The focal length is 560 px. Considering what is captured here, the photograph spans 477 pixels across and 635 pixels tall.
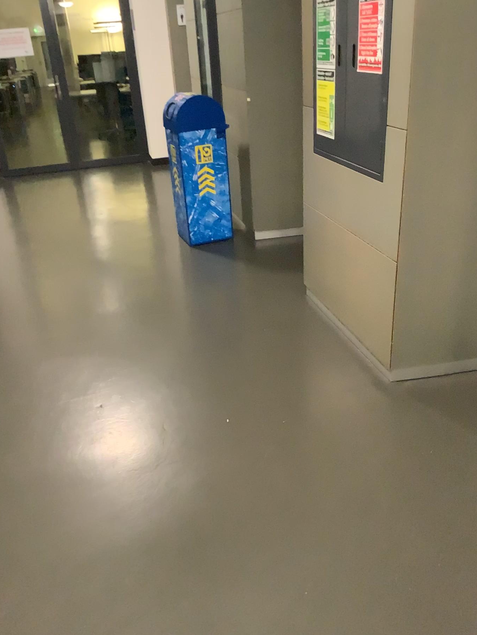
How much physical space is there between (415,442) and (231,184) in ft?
9.75

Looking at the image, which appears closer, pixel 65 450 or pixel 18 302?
pixel 65 450

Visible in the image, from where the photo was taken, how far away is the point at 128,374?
2703 millimetres

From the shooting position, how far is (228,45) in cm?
389

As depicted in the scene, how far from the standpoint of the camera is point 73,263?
4155 mm

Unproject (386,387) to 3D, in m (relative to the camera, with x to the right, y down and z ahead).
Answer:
(0.65, 0.31, 2.47)

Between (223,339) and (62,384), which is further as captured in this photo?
(223,339)

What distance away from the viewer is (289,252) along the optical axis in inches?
162

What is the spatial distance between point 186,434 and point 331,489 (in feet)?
2.09

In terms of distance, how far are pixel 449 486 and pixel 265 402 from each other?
0.82 metres

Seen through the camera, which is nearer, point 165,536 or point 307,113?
point 165,536

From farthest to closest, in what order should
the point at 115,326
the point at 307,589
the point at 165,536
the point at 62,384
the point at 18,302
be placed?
1. the point at 18,302
2. the point at 115,326
3. the point at 62,384
4. the point at 165,536
5. the point at 307,589

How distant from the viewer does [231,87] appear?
13.3 ft

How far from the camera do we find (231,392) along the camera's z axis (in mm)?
2516

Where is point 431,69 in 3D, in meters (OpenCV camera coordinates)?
(0.67, -0.86, 1.93)

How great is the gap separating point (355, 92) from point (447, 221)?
0.68 meters

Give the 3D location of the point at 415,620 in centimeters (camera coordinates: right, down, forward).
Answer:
(47, 81, 150)

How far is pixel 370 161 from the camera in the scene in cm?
231

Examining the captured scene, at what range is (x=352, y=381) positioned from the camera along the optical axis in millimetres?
2525

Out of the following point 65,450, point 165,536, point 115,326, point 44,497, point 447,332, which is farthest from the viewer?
point 115,326

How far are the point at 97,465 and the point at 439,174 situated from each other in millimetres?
1697

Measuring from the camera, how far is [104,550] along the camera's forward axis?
5.81 feet

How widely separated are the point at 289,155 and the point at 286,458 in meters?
2.58
